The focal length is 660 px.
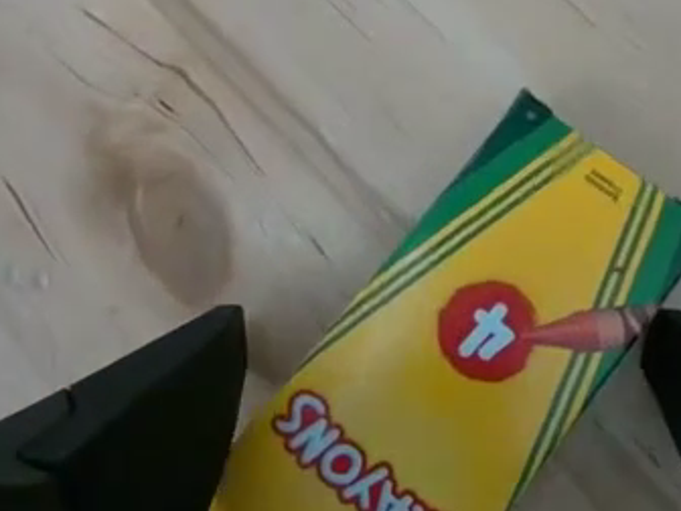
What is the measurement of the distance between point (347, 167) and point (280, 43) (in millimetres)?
26

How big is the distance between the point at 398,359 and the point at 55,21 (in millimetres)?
97

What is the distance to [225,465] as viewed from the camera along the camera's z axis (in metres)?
0.10

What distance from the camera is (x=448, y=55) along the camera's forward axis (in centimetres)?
11.7

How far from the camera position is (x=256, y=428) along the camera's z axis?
0.10 meters

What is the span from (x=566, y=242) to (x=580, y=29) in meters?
0.05

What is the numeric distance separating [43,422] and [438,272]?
5.3 centimetres

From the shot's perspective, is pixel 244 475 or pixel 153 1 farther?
pixel 153 1

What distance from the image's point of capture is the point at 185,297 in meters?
0.13

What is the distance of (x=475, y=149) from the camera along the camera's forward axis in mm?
115

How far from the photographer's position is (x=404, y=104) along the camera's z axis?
11.7cm

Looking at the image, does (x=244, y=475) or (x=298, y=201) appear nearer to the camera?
(x=244, y=475)

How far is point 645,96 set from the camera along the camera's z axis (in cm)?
11.1

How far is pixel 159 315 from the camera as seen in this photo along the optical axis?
0.13m

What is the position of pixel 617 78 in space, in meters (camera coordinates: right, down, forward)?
(0.049, -0.031, 0.112)

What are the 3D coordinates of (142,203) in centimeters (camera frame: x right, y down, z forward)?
(-3.7, -1.0, 12.8)

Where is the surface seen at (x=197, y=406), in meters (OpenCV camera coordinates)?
(-0.018, 0.019, 0.087)

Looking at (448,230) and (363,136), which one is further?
(363,136)

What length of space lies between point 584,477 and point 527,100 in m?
0.07

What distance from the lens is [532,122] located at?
0.10m

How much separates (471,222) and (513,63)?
0.04 m
